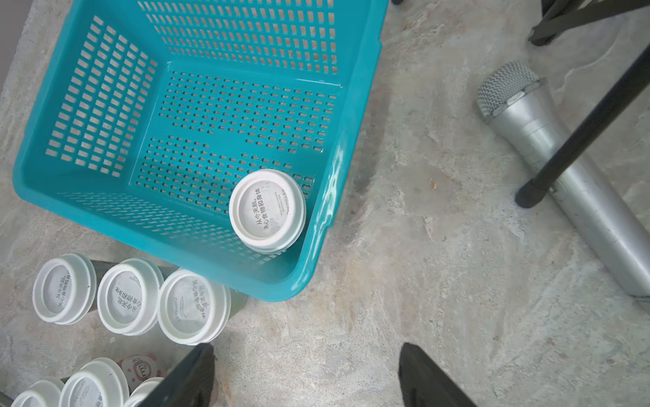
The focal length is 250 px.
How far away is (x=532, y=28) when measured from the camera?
274mm

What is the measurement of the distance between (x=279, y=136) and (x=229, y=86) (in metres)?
0.107

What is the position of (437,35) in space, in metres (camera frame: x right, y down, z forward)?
(0.128, -0.180, 0.305)

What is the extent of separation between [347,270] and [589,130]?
0.216 m

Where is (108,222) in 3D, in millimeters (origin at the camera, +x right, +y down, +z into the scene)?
(-201, 16, 217)

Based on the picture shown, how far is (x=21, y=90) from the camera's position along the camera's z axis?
43.0 centimetres

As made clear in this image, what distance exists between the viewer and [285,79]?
327 mm

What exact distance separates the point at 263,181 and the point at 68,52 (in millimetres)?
275

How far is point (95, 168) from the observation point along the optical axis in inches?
12.00

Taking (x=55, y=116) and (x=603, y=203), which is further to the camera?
(x=55, y=116)

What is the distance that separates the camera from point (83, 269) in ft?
0.836

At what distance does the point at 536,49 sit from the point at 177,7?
39.4 centimetres

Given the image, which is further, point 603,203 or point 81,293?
point 81,293

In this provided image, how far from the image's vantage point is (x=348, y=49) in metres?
0.266

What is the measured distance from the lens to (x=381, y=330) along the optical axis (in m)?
0.262

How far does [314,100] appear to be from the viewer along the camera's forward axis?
0.316 m

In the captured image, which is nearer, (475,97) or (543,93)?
(543,93)
